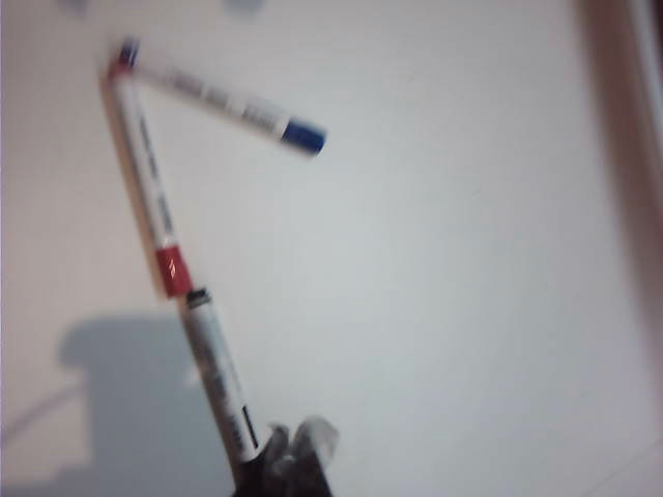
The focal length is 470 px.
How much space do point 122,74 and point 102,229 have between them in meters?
0.096

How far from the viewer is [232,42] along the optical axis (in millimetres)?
328

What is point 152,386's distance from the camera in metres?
0.295

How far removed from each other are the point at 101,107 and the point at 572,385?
46.8 centimetres

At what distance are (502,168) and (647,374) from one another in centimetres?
29.4

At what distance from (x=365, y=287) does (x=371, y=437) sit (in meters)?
0.114

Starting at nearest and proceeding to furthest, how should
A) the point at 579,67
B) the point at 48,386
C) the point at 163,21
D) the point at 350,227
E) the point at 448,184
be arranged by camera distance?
the point at 48,386, the point at 163,21, the point at 350,227, the point at 448,184, the point at 579,67

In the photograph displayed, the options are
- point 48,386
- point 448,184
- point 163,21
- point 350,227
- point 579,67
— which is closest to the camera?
point 48,386

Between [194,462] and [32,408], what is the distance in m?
0.100

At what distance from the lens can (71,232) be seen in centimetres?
28.1

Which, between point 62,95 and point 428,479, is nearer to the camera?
point 62,95

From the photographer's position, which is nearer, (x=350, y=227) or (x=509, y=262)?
(x=350, y=227)

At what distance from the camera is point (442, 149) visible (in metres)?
0.409

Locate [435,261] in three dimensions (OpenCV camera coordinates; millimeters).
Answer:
(83, 12, 400)

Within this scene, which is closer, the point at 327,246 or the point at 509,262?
the point at 327,246

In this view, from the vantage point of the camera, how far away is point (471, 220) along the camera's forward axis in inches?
16.53

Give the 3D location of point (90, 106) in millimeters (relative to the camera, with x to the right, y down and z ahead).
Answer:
(-150, -86, 287)

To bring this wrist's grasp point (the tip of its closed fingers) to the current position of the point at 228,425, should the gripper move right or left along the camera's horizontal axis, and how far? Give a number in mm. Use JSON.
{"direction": "left", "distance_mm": 62}

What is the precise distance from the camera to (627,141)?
526 millimetres

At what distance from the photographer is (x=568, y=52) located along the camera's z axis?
48.6cm

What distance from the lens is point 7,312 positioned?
26.4cm

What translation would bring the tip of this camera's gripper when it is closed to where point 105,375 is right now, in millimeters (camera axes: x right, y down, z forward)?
(-130, 40, 188)

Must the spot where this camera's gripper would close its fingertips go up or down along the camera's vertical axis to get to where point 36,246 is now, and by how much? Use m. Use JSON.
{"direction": "up", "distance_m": 0.037}

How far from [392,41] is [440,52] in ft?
0.165

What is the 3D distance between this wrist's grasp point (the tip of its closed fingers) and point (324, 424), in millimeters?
266

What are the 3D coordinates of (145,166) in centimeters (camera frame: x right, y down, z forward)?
(-11.6, -4.9, 28.7)

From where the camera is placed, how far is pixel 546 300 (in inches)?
17.95
